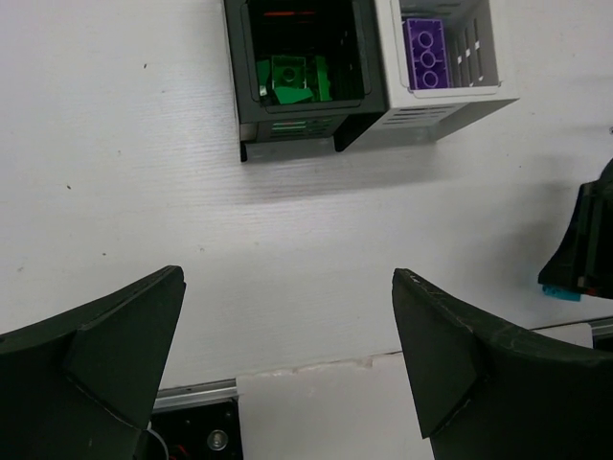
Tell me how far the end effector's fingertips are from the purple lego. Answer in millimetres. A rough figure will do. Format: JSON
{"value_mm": 256}
